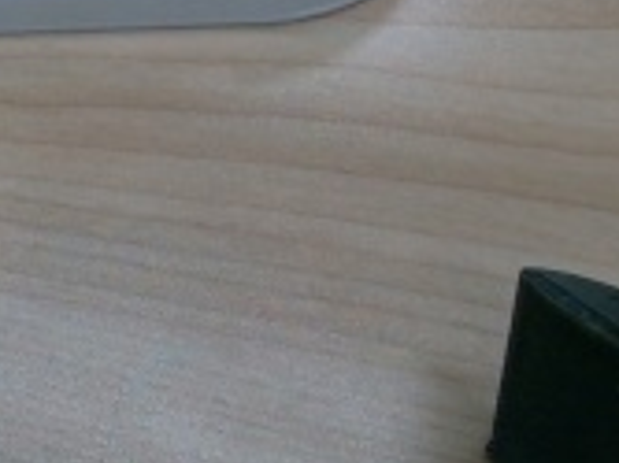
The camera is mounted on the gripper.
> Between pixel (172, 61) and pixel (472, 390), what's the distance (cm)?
6.8 cm
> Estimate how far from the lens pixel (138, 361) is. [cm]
That's 10.4 cm.
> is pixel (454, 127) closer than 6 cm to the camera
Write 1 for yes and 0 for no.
0
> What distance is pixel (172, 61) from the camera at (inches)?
The camera is 5.2 in from pixel (172, 61).
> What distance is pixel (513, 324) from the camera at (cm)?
It's 9.2 cm away.
